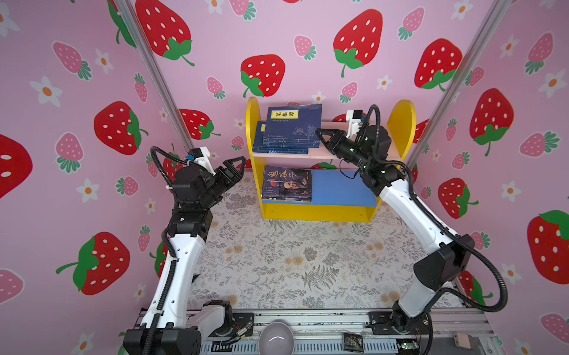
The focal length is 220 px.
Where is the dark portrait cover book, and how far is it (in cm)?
(280, 183), 93.3 cm
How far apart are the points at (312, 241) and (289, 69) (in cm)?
73.0
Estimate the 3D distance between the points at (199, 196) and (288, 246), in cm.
52.3
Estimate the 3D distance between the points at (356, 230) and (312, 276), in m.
0.296
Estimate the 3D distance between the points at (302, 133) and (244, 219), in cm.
53.7
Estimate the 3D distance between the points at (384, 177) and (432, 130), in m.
0.706
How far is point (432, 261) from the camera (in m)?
0.461
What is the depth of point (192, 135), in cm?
109.8
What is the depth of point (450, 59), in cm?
85.3
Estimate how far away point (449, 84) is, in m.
0.904
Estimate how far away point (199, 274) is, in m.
0.861
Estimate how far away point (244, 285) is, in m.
0.845
